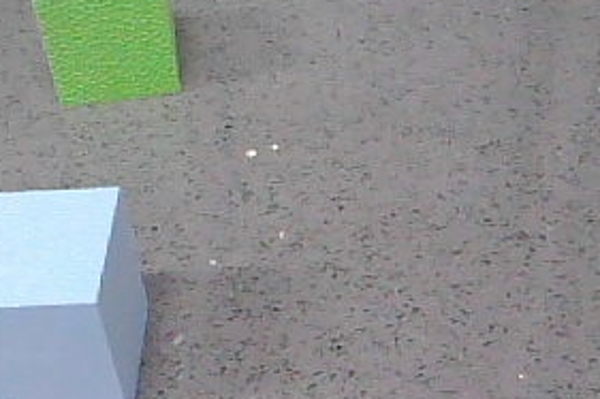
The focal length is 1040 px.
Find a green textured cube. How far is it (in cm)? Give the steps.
Pixel: (101, 3)
Endpoints: (41, 27), (170, 9)
Size in the image = sqrt((170 - 41)**2 + (27 - 9)**2) = 130 px
Actual size ~ 6.2 cm
Distance from the camera = focal length * actual size / size in the image = 1040 * 6.2 / 130 = 49.6 cm
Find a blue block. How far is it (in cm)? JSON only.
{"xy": [30, 297], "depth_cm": 33.6}
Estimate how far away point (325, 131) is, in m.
0.502
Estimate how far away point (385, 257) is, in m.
0.432
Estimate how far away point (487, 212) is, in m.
0.450
